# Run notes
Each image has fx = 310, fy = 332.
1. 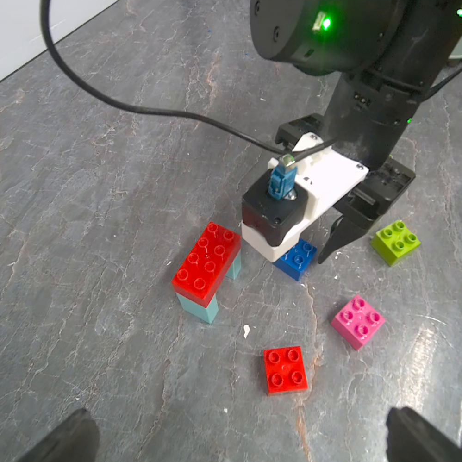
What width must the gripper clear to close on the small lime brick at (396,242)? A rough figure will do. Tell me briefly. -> The small lime brick at (396,242) is roughly 4cm across.
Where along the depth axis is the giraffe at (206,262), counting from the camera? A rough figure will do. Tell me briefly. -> The giraffe at (206,262) appears at a camera distance of 26cm.
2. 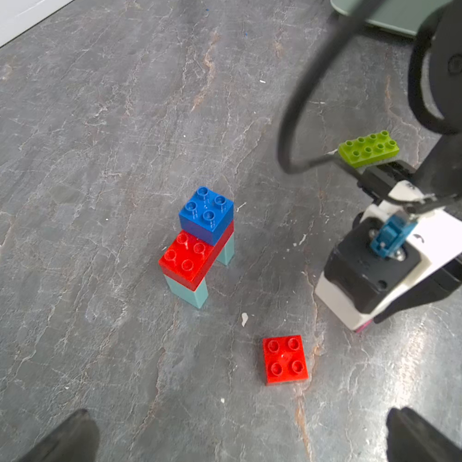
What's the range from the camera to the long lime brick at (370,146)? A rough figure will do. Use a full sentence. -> The long lime brick at (370,146) has a depth from the camera of 37cm.
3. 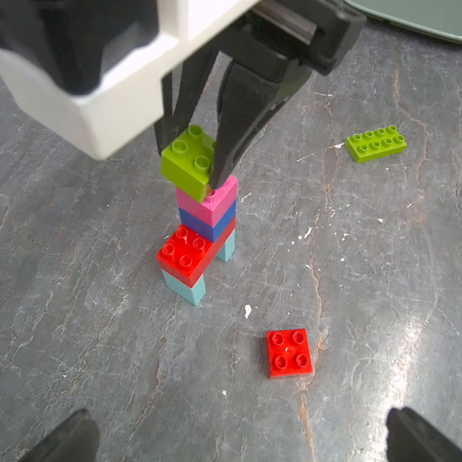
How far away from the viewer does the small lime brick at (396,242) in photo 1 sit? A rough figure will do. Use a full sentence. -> The camera depth at the small lime brick at (396,242) in photo 1 is 31cm.
